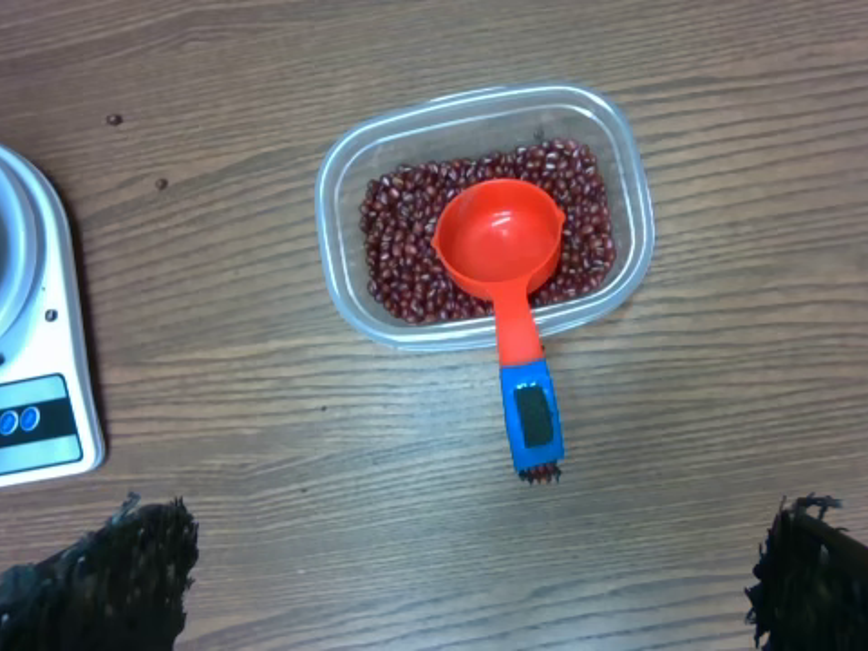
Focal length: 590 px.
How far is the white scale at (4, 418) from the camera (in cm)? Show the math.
Real span ≈ 20.6 cm
Opposite edges: (7, 150), (7, 485)
Apparent span = 485 - 150 = 335 px
Depth = focal length * real span / apparent span = 590 * 20.6 / 335 = 36.3 cm
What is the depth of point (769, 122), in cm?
34.1
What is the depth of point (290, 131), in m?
0.368
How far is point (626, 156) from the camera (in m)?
0.274
